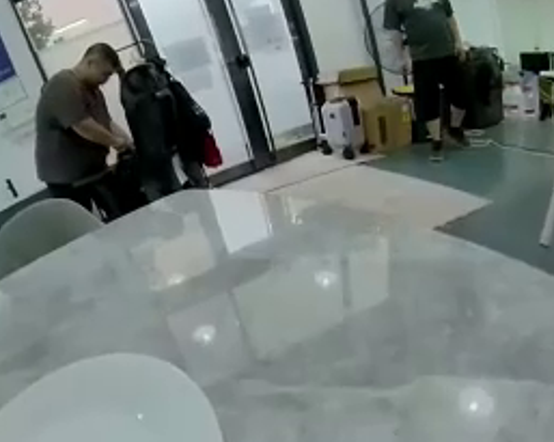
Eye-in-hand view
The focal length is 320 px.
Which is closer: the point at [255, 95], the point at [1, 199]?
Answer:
point at [1, 199]
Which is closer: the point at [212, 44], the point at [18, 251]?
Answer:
point at [18, 251]
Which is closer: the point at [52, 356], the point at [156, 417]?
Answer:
point at [156, 417]
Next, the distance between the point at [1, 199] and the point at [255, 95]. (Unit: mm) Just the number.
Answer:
2664
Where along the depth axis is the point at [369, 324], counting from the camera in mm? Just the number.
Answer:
157
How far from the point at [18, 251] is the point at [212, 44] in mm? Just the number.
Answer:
3152
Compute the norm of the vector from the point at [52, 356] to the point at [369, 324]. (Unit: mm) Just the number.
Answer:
209
